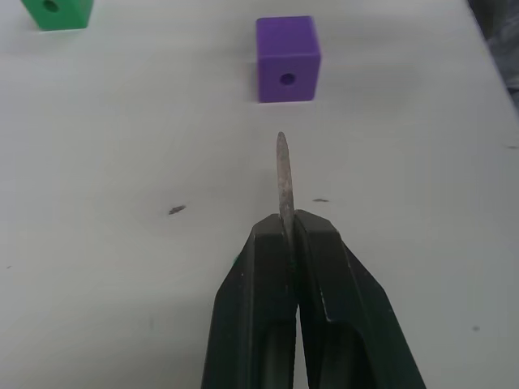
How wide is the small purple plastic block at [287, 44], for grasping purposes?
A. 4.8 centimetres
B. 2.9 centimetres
B

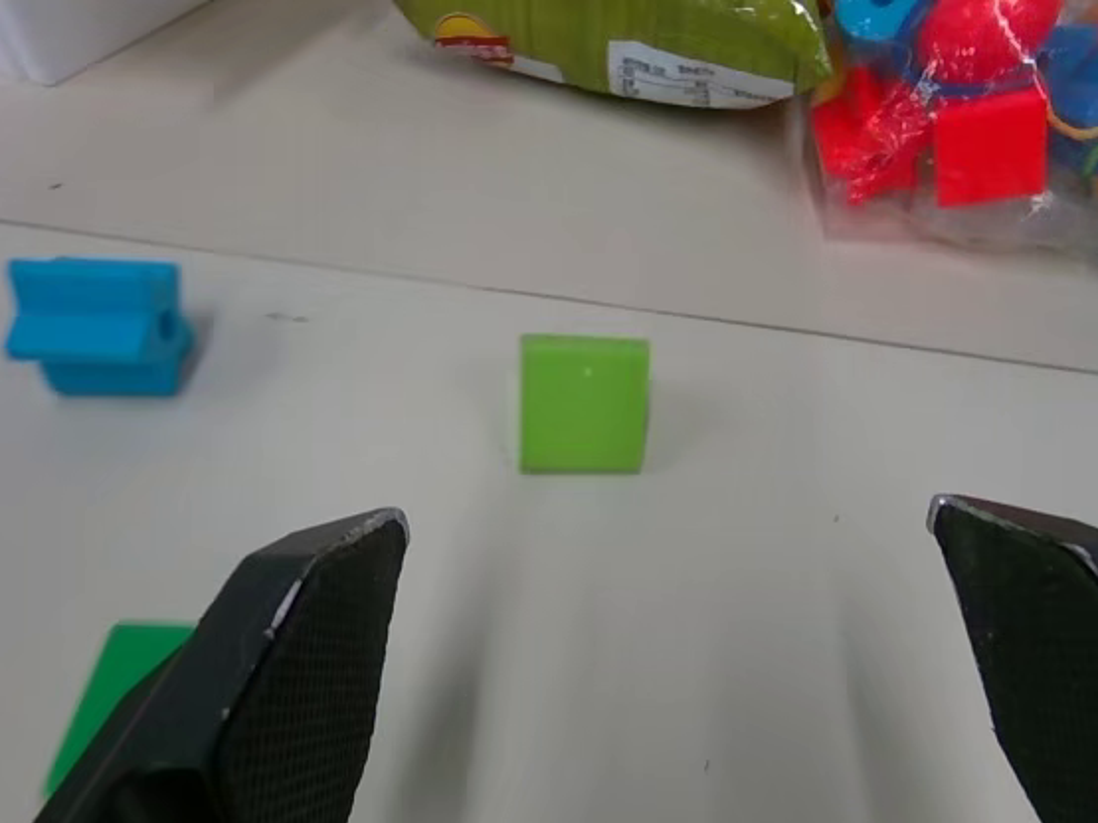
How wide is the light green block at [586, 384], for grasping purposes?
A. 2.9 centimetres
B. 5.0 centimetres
A

